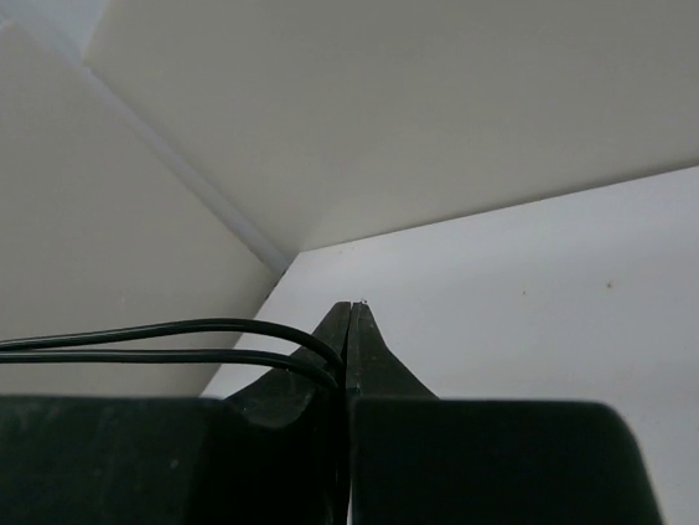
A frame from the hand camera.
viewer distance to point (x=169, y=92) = 72.2 centimetres
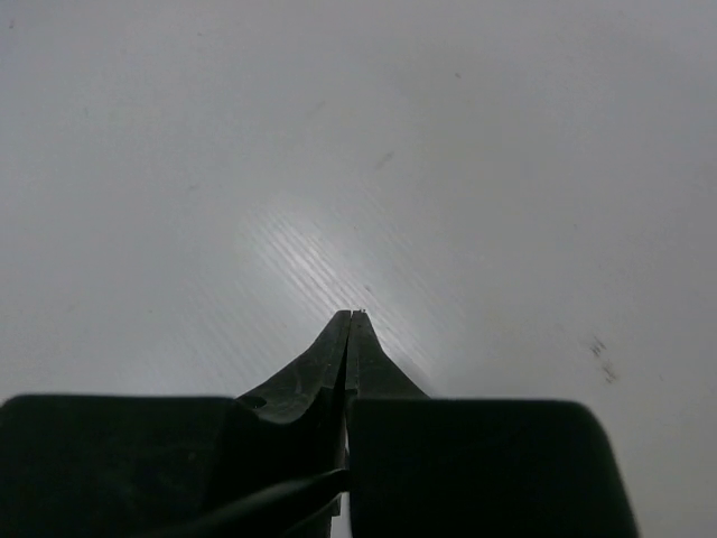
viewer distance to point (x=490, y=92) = 29.0 centimetres
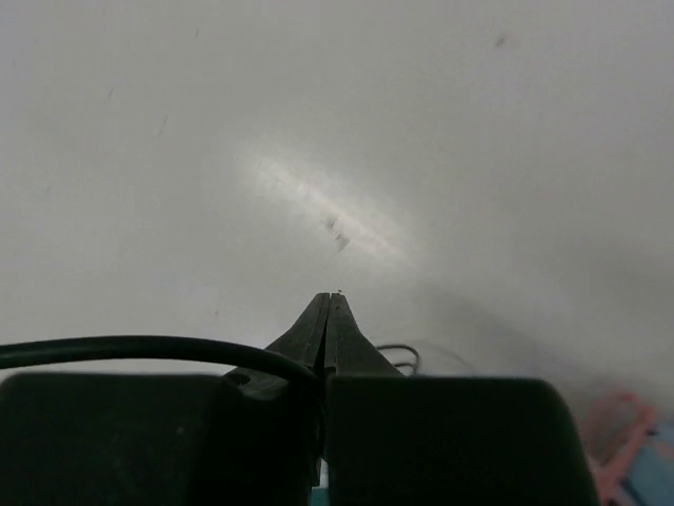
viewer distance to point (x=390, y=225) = 29.0 centimetres
